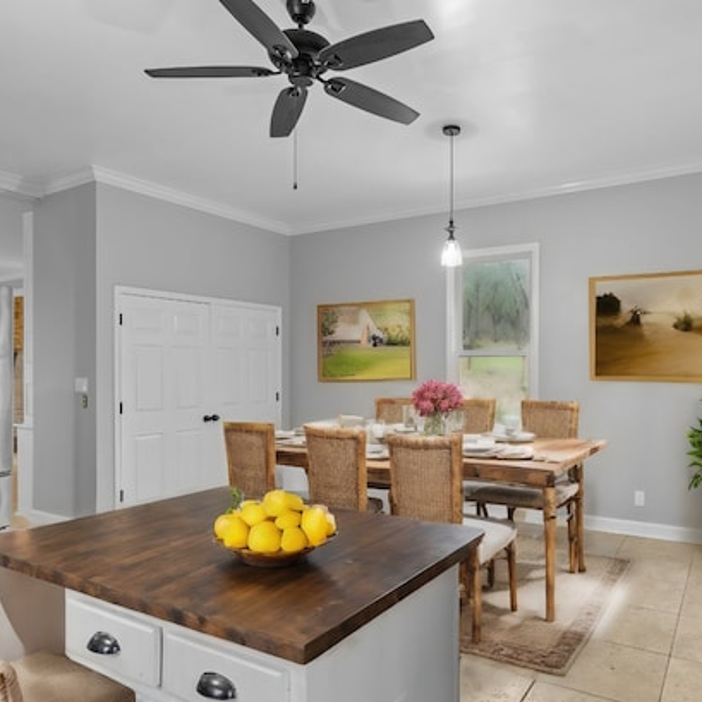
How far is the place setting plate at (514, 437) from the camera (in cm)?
373.1
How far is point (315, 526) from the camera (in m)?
1.371
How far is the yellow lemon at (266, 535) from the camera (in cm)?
131.3
